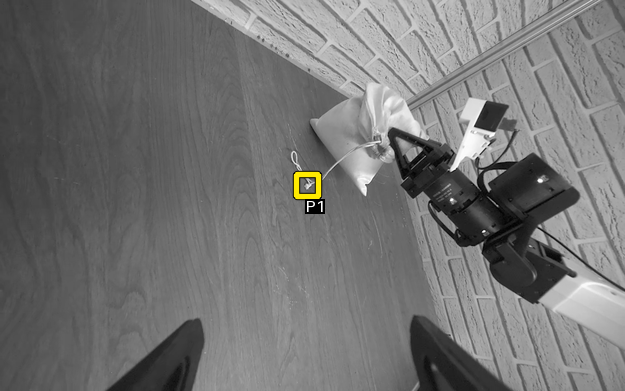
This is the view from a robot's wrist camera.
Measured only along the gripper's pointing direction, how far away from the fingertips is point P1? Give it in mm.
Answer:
324 mm
